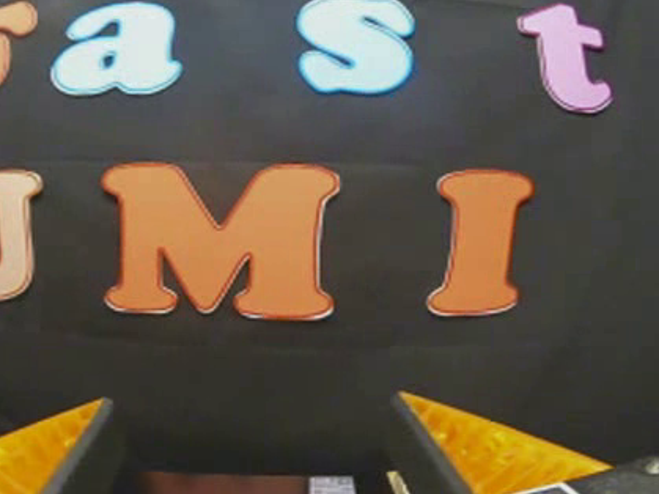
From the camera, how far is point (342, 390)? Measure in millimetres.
872 millimetres
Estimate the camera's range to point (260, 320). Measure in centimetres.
85.1 centimetres
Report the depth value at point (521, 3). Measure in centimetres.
83.3 centimetres
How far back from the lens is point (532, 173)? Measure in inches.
33.8 inches
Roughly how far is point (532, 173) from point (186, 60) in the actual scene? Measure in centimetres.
64.3 centimetres
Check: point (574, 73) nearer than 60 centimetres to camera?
No
